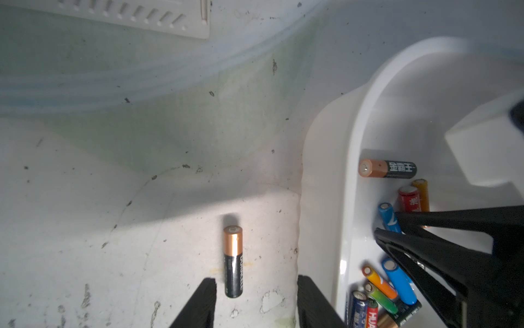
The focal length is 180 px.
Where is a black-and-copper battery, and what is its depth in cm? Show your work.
Pixel: (233, 265)
Endpoints: (232, 225), (233, 297)
Size in pixels = √((233 − 232)² + (297 − 225)²) = 72 px
Real size ≈ 5.0 cm
Distance from the camera = focal length × real size / size in pixels = 180 × 5.0 / 72 = 12.5 cm
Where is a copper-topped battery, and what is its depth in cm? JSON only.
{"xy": [233, 230], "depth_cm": 13.1}
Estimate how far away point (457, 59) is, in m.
0.086
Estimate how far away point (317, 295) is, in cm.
7.7
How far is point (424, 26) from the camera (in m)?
0.148
